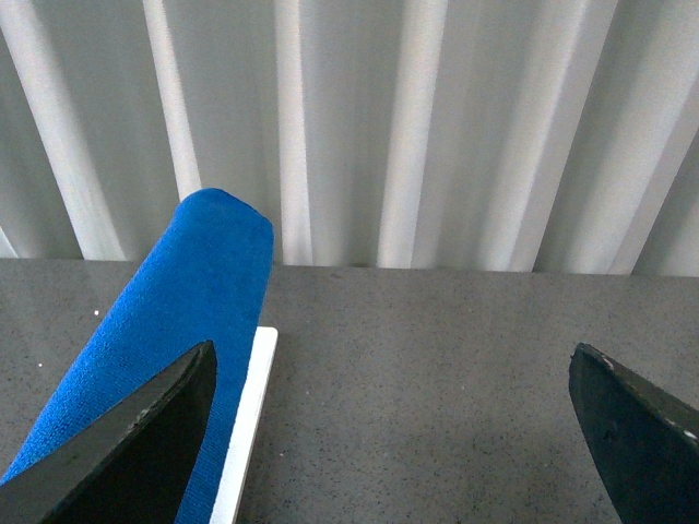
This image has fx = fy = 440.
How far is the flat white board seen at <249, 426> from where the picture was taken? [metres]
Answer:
Approx. 0.40 metres
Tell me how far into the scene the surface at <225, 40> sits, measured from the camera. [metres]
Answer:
Approx. 0.51 metres
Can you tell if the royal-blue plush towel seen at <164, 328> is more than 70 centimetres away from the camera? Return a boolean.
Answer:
False
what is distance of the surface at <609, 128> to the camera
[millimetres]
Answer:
Approx. 575 millimetres
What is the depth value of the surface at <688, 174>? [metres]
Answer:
Approx. 0.63 metres
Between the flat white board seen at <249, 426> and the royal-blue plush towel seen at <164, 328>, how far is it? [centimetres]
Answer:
Approx. 16 centimetres
